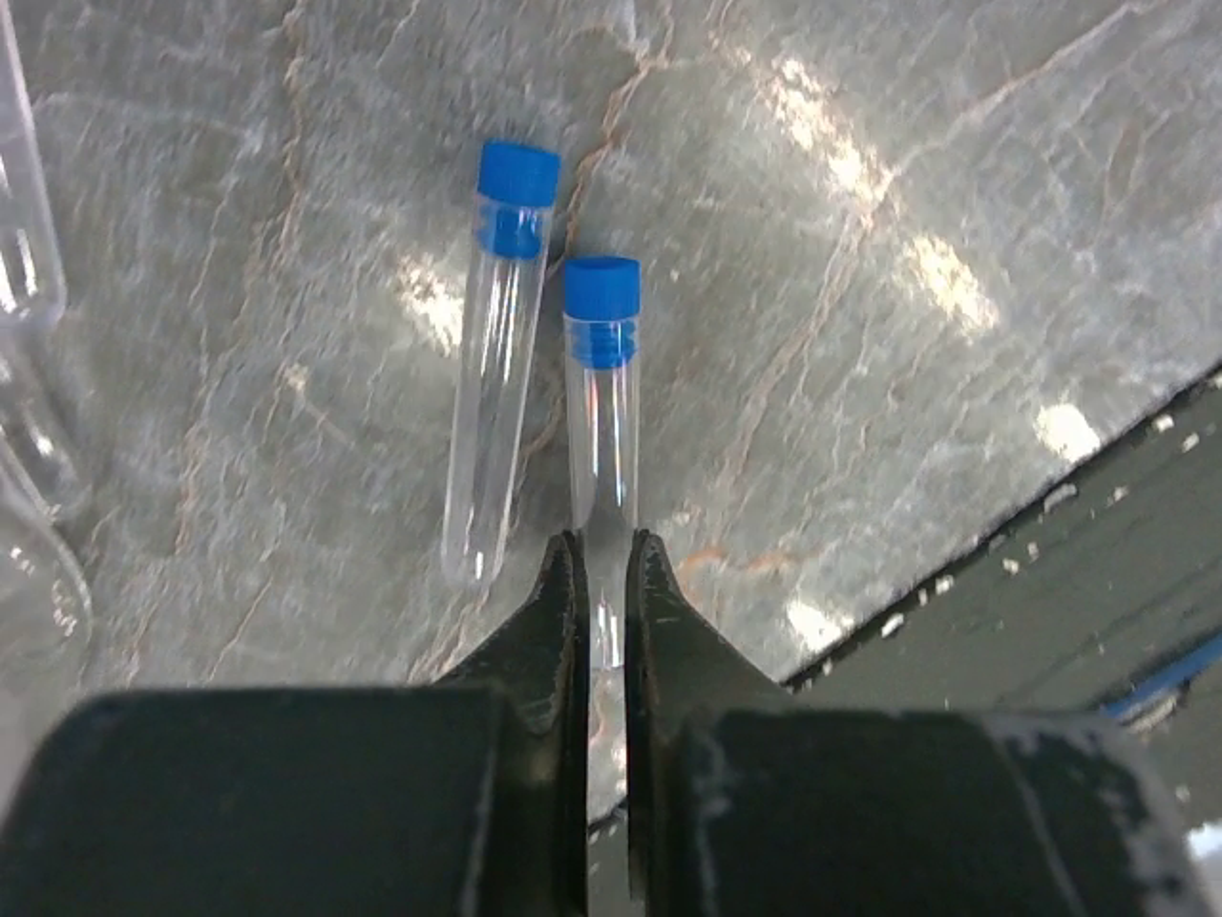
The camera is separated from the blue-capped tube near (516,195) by 12.0 cm.
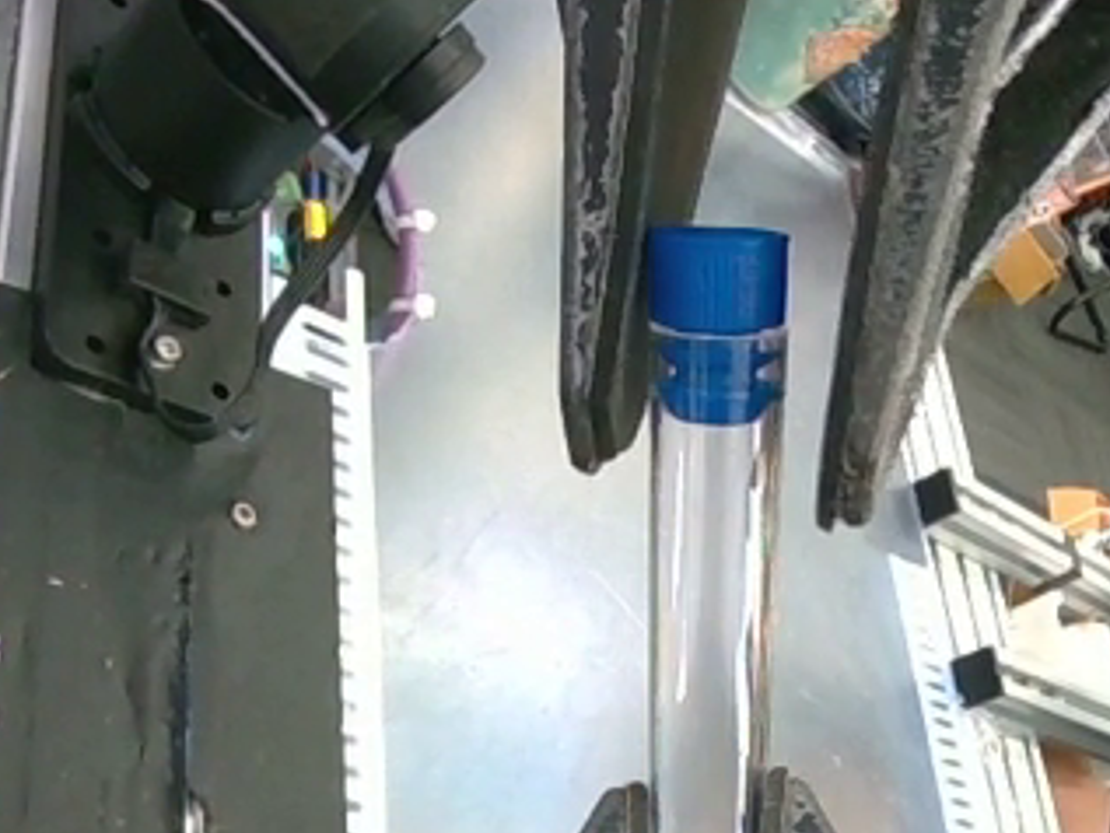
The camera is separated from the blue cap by 12.1 cm.
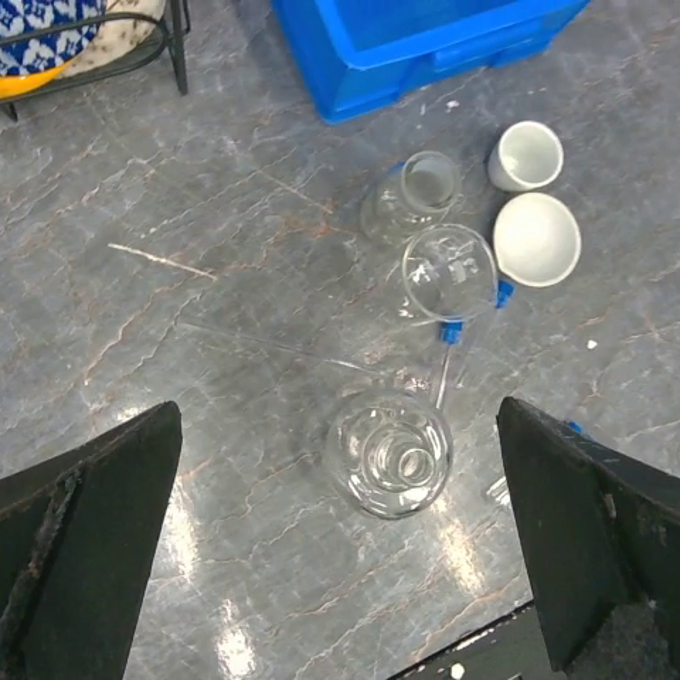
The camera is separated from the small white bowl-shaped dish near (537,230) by 38.9 cm.
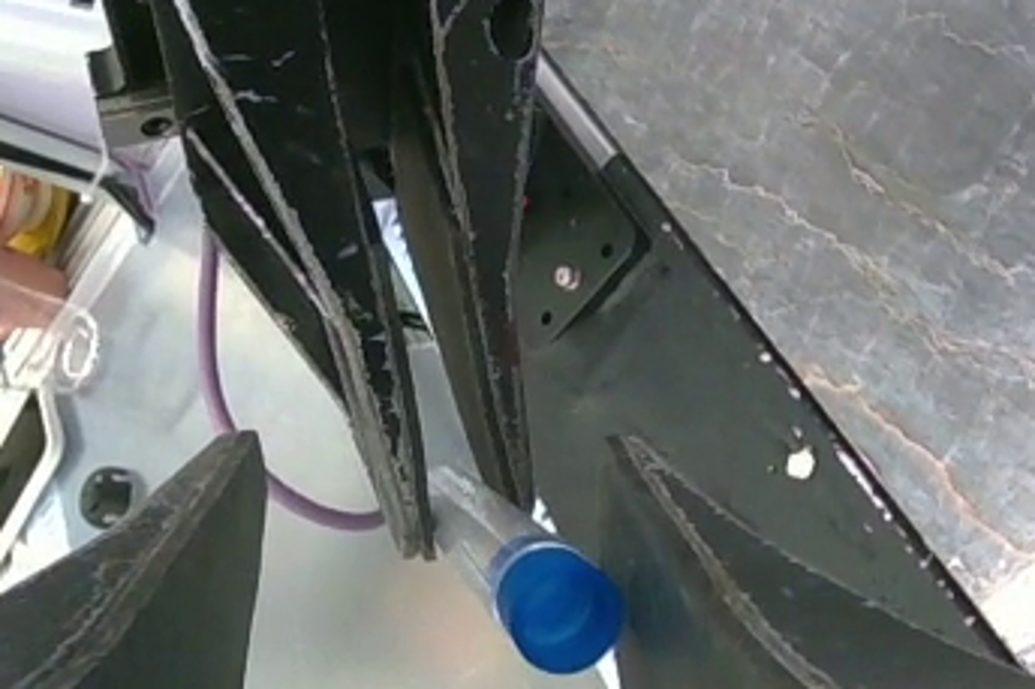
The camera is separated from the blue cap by 13.0 cm.
